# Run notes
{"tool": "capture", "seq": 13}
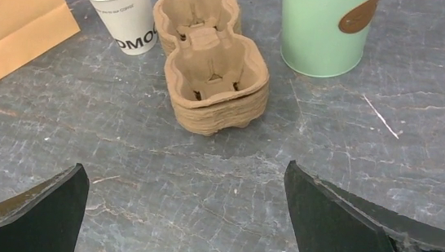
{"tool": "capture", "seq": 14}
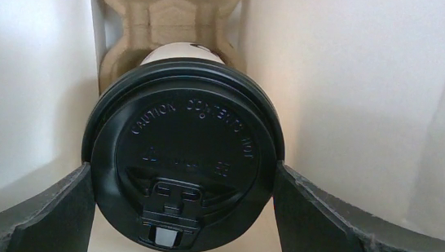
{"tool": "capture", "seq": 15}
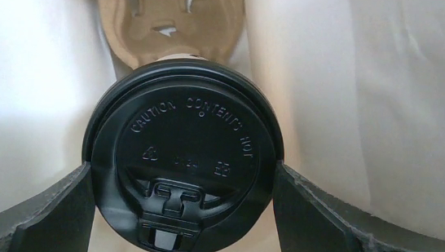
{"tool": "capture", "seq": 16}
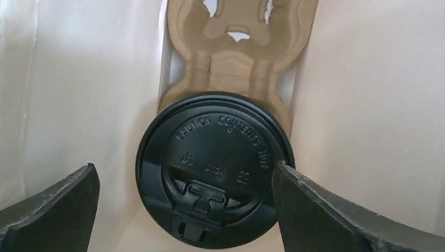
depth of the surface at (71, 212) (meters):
0.11
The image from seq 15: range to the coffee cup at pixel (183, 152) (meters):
0.14
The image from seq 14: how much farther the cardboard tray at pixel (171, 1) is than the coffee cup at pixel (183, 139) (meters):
0.08
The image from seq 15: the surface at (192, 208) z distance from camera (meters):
0.15
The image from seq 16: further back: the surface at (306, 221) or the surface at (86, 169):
surface at (86, 169)
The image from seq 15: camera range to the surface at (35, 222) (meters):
0.08
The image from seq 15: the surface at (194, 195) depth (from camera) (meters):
0.15
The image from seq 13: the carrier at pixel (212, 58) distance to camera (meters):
0.41
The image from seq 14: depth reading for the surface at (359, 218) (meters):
0.09
